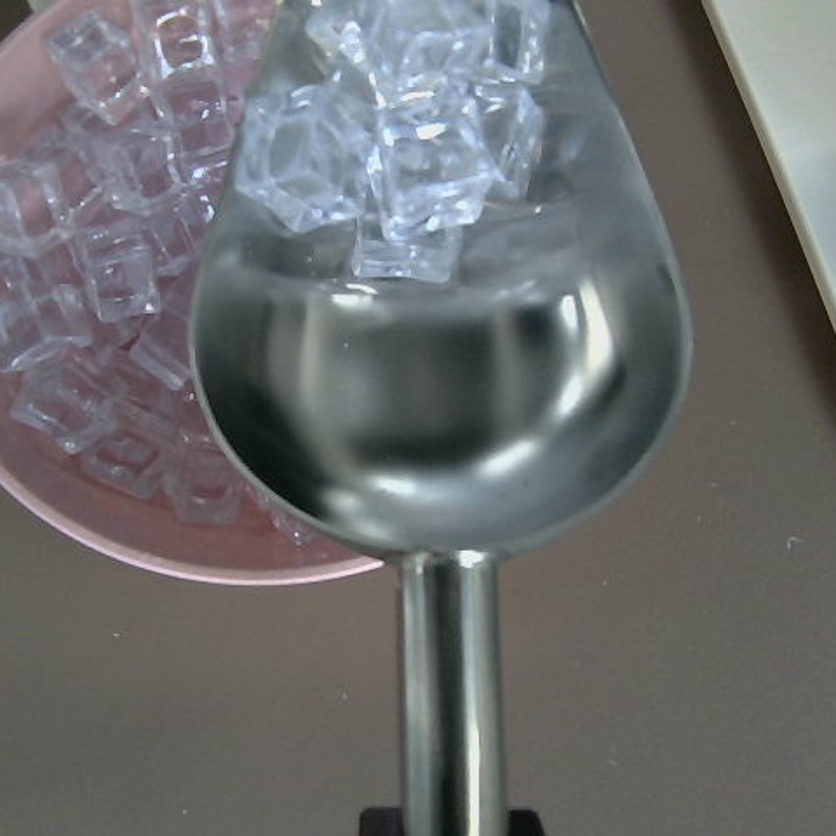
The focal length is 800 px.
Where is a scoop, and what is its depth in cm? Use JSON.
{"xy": [441, 425], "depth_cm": 17.4}
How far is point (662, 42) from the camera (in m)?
0.346
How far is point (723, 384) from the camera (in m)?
0.306
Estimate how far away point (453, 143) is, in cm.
18.8
